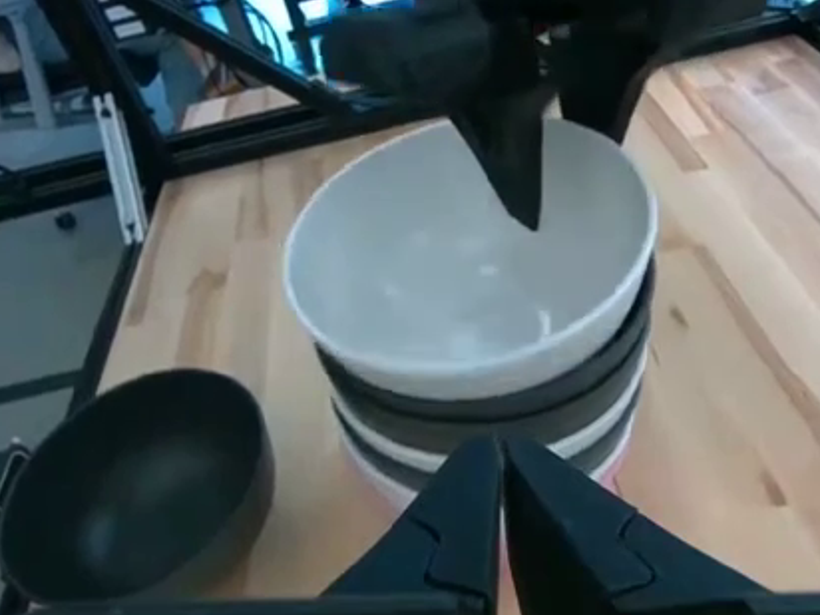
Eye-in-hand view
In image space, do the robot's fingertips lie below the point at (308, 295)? yes
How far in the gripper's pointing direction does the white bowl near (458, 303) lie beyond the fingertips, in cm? 21.4 centimetres
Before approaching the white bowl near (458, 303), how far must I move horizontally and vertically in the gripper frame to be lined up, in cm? left by 0.8 centimetres and down by 3.7 centimetres
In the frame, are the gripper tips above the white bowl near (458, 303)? no
